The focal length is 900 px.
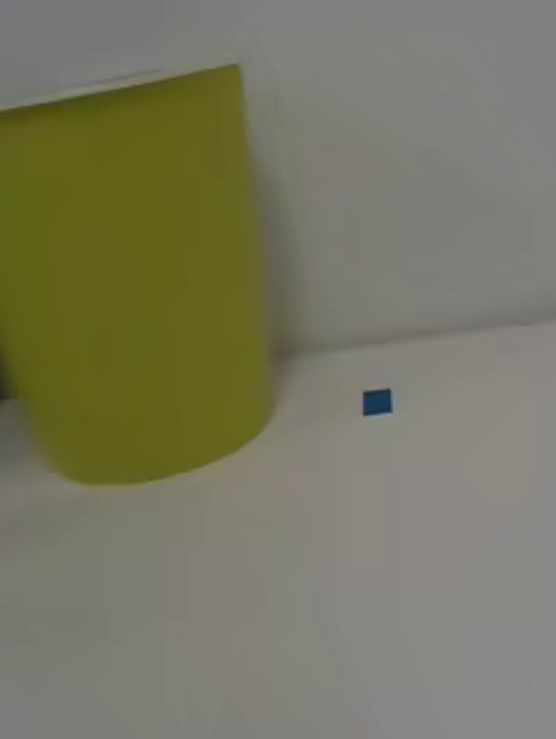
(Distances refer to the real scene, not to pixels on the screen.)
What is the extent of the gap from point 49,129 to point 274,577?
0.24m

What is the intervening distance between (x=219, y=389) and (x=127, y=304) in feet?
0.27

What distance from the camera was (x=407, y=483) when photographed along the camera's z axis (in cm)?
49.3

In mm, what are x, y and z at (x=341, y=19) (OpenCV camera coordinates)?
(43, -237, 598)

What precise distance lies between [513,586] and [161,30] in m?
0.43

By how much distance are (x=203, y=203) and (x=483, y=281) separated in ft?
0.87

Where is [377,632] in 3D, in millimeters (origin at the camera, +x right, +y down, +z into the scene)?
(42, 110, 385)

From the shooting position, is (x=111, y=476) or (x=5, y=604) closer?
(x=5, y=604)

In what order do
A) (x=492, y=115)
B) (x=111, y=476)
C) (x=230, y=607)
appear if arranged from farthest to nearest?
1. (x=492, y=115)
2. (x=111, y=476)
3. (x=230, y=607)

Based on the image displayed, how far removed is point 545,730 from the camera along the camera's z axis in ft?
1.05

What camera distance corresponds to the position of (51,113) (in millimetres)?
438

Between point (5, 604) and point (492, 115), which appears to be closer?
point (5, 604)

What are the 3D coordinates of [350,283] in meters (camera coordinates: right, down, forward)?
(0.054, -0.065, 0.678)

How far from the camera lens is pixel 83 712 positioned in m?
0.37

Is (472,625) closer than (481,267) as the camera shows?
Yes

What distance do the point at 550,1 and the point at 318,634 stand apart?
17.44 inches

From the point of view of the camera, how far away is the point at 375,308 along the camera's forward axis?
686mm

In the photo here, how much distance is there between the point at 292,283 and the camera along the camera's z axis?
679 millimetres

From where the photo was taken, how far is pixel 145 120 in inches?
17.88

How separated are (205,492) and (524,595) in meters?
0.20

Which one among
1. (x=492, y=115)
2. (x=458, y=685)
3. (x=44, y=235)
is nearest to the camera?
(x=458, y=685)

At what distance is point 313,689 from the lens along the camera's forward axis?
359 millimetres

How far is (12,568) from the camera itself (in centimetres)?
47.9
